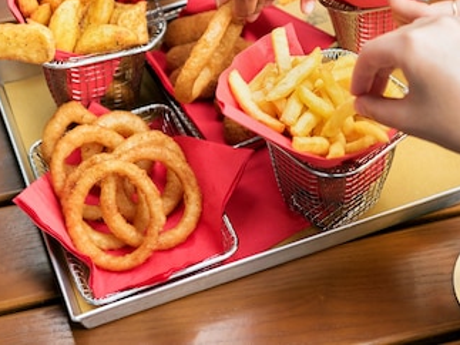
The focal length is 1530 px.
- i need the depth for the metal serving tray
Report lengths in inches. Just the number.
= 44.7
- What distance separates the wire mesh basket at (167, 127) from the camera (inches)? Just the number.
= 47.9
